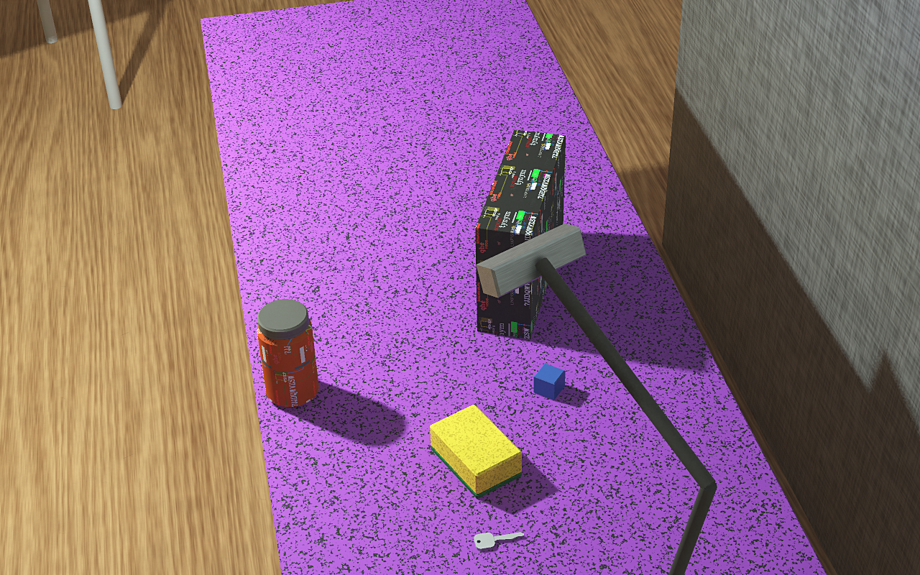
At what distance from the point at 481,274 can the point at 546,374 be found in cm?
49.7

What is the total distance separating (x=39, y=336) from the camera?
2.68 metres

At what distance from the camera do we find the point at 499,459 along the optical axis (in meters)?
1.50

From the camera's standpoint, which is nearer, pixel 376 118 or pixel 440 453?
pixel 440 453

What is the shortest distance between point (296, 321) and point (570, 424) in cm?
32.3

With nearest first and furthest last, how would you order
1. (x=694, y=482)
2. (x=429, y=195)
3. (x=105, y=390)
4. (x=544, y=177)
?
1. (x=694, y=482)
2. (x=544, y=177)
3. (x=429, y=195)
4. (x=105, y=390)

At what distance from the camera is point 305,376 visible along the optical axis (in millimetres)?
1593

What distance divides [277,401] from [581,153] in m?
0.63

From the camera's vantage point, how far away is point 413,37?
7.440 feet

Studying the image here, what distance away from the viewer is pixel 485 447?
4.965ft

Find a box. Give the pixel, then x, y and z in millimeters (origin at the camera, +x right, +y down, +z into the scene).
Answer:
(518,220), at (66, -76, 1624)

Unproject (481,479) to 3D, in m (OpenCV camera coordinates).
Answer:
(0.022, 0.200, 1.491)

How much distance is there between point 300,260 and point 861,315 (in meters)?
0.78

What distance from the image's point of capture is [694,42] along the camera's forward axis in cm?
248.4

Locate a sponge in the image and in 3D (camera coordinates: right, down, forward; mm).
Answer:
[476, 451], at (17, 172, 1510)

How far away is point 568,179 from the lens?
195.6 centimetres

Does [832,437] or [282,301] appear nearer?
[282,301]

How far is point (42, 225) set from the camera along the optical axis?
2951mm

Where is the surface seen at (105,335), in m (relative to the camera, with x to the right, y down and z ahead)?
(-0.663, 0.089, 2.677)
